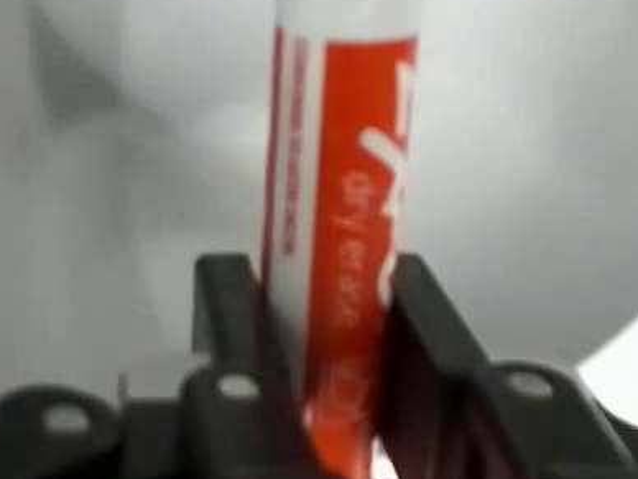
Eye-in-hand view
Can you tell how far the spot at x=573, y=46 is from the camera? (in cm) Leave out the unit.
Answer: 24.1
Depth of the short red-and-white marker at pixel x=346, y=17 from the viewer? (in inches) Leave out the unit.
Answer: 5.4
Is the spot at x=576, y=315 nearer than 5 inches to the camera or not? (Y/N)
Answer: N
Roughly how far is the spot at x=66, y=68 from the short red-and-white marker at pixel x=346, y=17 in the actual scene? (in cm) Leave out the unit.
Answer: 11.9
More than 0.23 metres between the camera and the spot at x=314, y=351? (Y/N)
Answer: N
